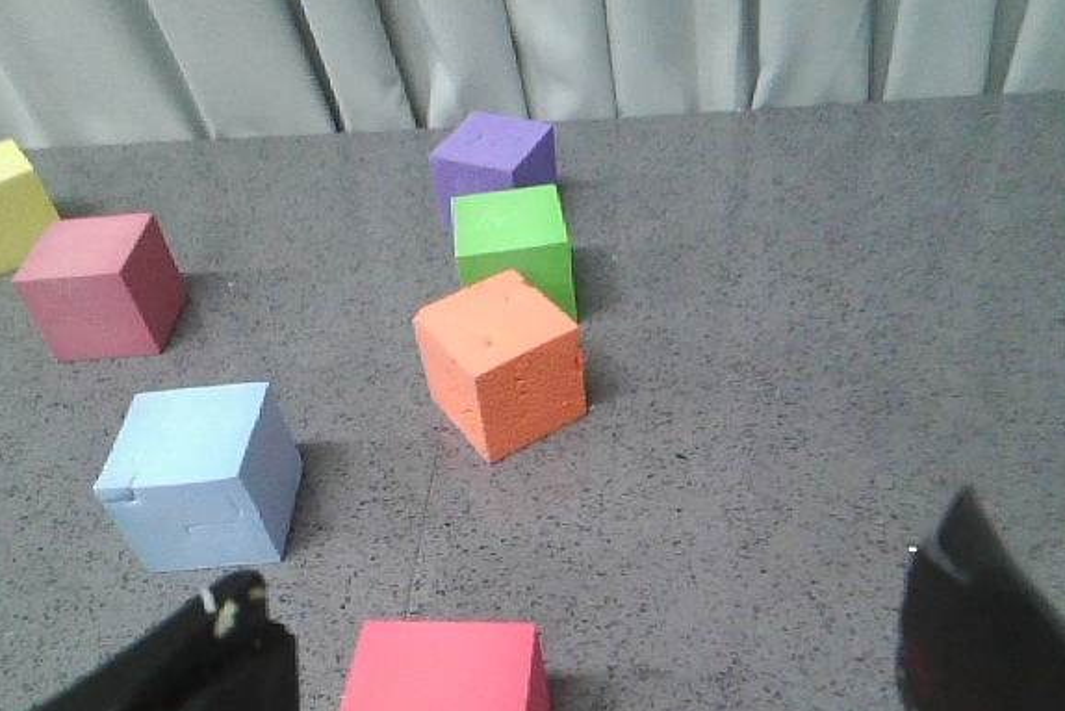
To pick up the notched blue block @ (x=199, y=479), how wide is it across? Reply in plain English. 0.093 meters or so.
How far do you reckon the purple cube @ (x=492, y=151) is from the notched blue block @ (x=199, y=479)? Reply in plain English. Approximately 0.281 meters.
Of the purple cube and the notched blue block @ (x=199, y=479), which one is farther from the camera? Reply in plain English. The purple cube lies farther out.
